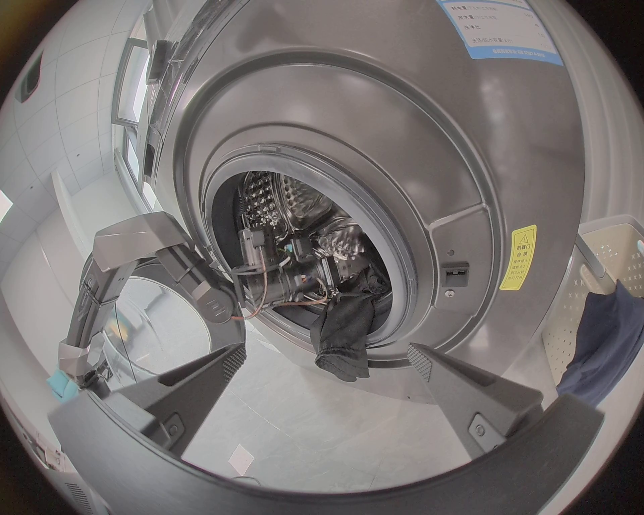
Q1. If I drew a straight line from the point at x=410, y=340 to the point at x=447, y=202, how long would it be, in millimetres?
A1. 178

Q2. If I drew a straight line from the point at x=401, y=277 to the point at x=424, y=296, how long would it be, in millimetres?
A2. 33

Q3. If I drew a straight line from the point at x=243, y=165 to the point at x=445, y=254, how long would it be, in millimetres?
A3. 183

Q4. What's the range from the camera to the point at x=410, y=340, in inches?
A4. 7.7

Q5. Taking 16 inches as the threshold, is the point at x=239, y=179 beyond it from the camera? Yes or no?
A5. No.

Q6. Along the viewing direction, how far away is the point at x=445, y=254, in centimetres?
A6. 11.2

